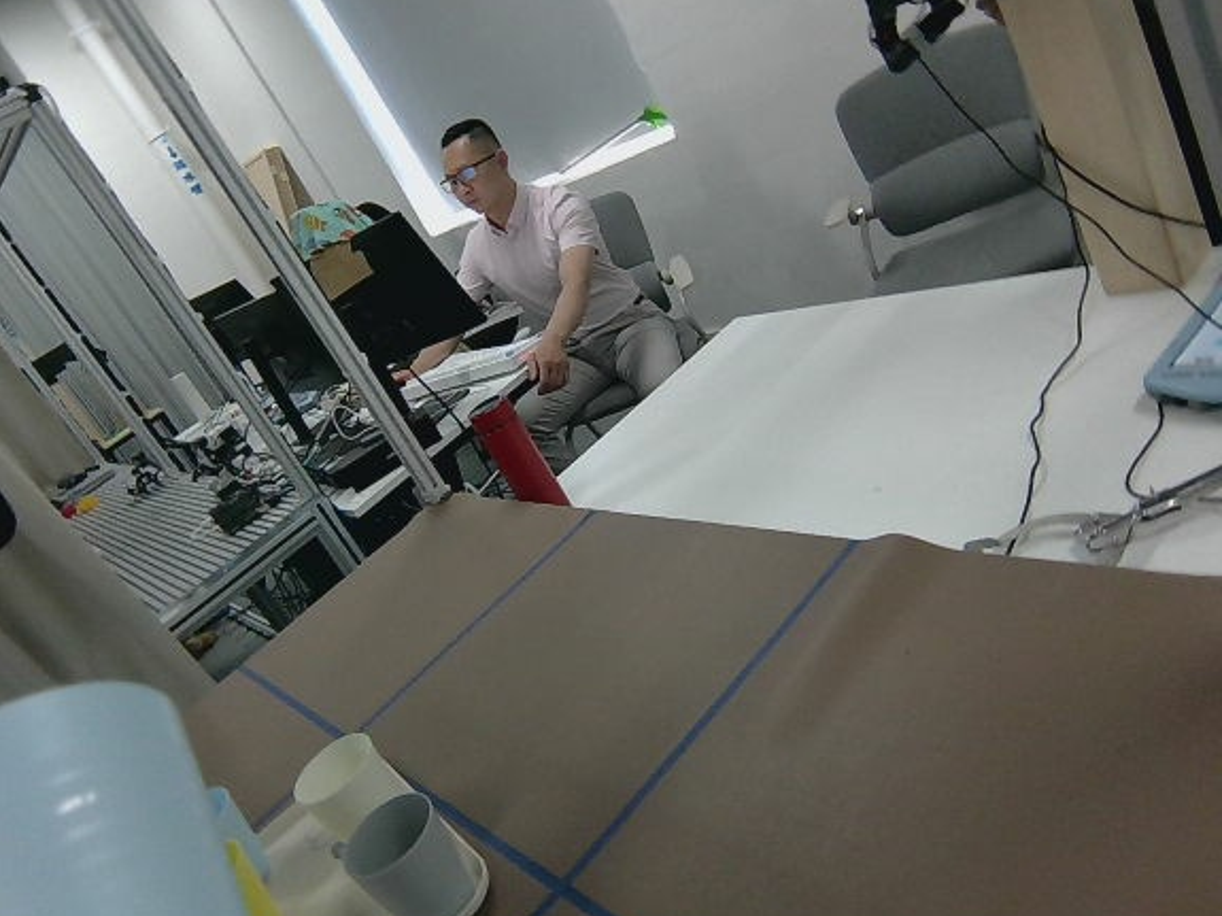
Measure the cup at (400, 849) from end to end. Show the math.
Physical span ~ 9.6 cm
Endpoints: (368, 817), (460, 908)
Apparent span = sqrt((460 - 368)**2 + (908 - 817)**2) = 129 px
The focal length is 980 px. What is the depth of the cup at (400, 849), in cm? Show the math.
Depth = focal length * physical span / apparent span = 980 * 9.6 / 129 = 72.9 cm
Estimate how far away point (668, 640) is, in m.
0.904
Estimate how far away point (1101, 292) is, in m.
1.251
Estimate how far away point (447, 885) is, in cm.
71.7
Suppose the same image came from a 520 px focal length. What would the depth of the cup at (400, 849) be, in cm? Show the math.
Depth = focal length * physical span / apparent span = 520 * 9.6 / 129 = 38.7 cm
